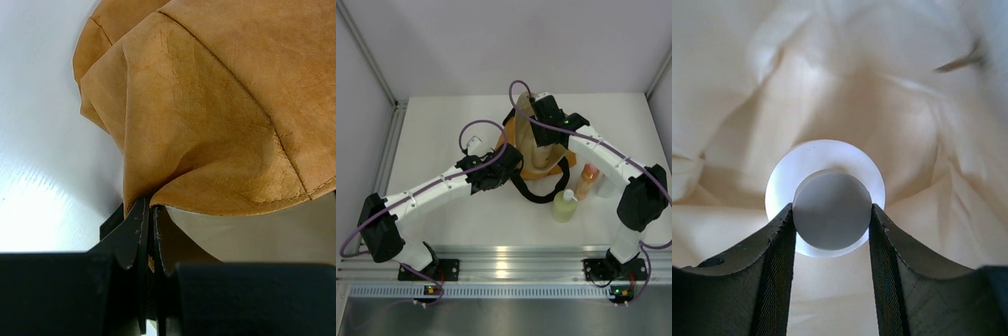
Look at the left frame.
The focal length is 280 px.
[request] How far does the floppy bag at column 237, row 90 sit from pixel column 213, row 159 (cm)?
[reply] 3.2 cm.
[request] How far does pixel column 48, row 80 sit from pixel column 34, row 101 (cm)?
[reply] 2.4 cm.
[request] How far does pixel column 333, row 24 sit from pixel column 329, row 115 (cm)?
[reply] 3.2 cm.
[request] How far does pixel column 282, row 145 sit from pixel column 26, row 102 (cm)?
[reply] 23.2 cm.
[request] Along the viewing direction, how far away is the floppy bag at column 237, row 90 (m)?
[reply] 0.117 m.
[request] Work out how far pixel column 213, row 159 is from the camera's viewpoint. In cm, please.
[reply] 13.1 cm.
